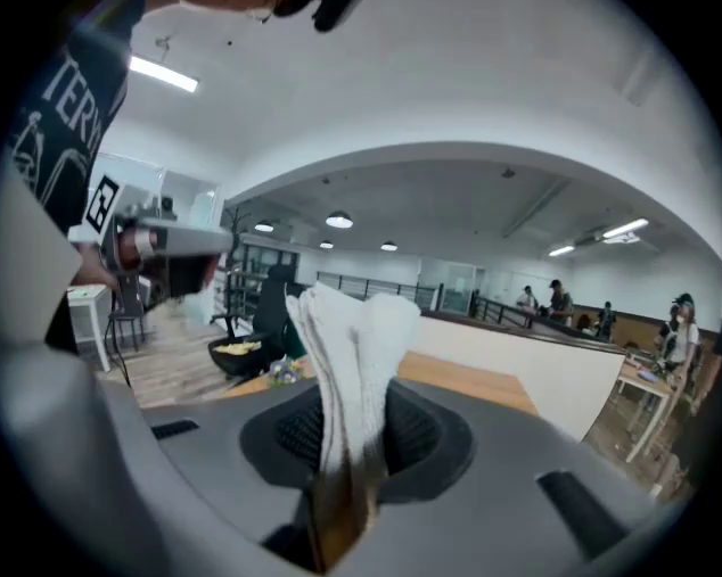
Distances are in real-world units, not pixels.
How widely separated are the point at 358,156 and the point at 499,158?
101.0 cm

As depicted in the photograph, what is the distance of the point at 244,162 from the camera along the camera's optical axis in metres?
1.81

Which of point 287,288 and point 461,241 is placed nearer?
point 287,288

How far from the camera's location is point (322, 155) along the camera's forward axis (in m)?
1.21

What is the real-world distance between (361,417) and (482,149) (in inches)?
55.66

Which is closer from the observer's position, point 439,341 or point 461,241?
point 439,341

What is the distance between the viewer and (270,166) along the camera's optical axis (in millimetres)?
1519

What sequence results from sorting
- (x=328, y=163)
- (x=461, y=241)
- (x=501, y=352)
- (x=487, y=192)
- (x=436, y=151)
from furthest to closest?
(x=461, y=241)
(x=487, y=192)
(x=328, y=163)
(x=436, y=151)
(x=501, y=352)

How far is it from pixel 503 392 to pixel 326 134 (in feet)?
7.00

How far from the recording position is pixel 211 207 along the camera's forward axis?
6.084 ft

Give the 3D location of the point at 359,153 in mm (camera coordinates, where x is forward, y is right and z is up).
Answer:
(1078, -15, 1005)

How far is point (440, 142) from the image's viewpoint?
0.84 meters

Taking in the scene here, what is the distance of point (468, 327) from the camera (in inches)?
31.64

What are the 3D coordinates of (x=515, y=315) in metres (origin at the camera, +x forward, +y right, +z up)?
(2.246, 2.539, -0.455)

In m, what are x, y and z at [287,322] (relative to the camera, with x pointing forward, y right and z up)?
(1.281, -0.578, -0.269)

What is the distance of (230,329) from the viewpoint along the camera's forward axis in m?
1.19

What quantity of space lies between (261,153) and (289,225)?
2.95 metres

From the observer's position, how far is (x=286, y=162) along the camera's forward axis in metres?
1.40

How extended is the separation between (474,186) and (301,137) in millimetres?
2747

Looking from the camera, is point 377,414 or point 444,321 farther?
point 444,321

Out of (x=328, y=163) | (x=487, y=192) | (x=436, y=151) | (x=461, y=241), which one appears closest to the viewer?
(x=436, y=151)

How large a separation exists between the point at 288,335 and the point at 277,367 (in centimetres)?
97.7

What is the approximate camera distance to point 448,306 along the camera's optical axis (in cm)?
497.1
